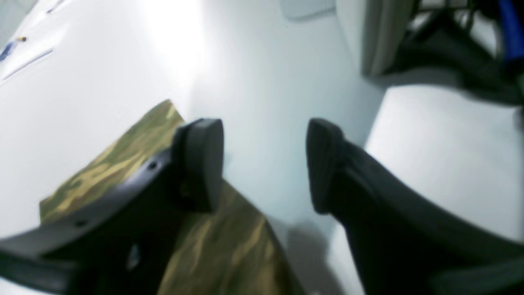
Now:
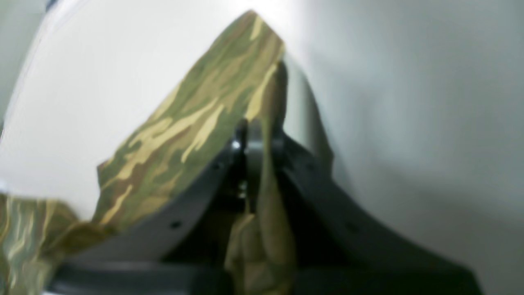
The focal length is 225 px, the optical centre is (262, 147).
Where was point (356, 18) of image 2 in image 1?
[221, 114]
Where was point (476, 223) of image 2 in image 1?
[252, 209]
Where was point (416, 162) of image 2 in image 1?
[235, 185]
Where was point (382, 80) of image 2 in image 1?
[227, 146]
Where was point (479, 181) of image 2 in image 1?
[255, 191]
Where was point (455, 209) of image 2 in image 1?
[246, 204]
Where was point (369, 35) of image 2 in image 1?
[225, 123]
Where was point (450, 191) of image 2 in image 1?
[245, 196]
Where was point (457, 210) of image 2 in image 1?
[246, 204]
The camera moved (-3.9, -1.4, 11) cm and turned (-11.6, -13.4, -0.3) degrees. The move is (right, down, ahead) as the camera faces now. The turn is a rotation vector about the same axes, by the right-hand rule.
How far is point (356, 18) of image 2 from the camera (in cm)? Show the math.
Same point in image 1: (221, 114)
Lens distortion: small
With the camera's turn undone = (221, 114) rotated by (11.6, 13.4, 0.3) degrees = (274, 66)
Disparity in x = 274 − 356 = -82 px
Pixels from centre = 274 − 262 = 12 px
Depth = (focal length × move right − pixels from centre × move ahead) / disparity = (225 × (-3.9) − 12 × 11) / (-82) = (-877.5 − 132) / (-82) = -1009.5 / (-82) = 12.3 cm
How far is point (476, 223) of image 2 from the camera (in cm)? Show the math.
Same point in image 1: (252, 209)
Lens distortion: small
With the camera's turn undone = (252, 209) rotated by (11.6, 13.4, 0.3) degrees = (305, 162)
Disparity in x = 305 − 476 = -171 px
Pixels from centre = 305 − 262 = 43 px
Depth = (focal length × move right − pixels from centre × move ahead) / disparity = (225 × (-3.9) − 43 × 11) / (-171) = (-877.5 − 473) / (-171) = -1350.5 / (-171) = 7.9 cm
